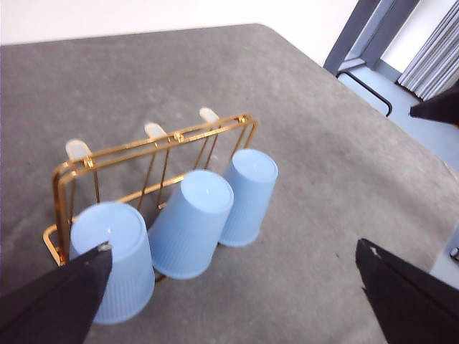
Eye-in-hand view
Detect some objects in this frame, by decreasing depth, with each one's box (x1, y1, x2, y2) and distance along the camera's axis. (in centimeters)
1. gold metal rack: [43, 113, 257, 266]; 39.9 cm
2. light blue cup: [219, 149, 278, 247]; 37.0 cm
3. light blue cup: [148, 170, 234, 280]; 33.1 cm
4. light blue cup: [70, 202, 154, 324]; 28.4 cm

